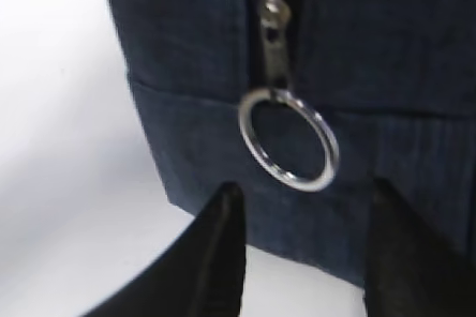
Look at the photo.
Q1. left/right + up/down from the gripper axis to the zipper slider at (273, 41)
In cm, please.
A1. 0.6 to the left, then 3.7 up

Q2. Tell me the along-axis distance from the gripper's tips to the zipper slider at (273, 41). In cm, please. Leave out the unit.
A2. 1.5

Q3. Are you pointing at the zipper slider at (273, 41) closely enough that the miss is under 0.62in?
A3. No.

